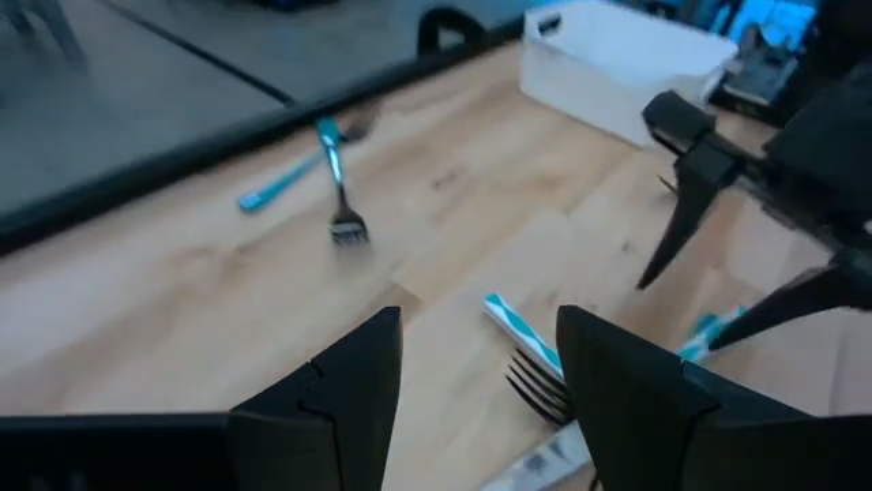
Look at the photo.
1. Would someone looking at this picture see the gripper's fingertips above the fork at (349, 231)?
No.
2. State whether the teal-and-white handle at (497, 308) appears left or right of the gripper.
right
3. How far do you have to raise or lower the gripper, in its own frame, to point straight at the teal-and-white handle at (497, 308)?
Move the gripper 7.1 centimetres down.
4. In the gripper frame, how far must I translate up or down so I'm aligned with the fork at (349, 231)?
It's 4.3 centimetres down.
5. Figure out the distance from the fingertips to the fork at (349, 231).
It's 23.4 centimetres.
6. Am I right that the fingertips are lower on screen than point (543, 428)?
No.
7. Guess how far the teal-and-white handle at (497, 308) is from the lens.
About 27.2 centimetres.
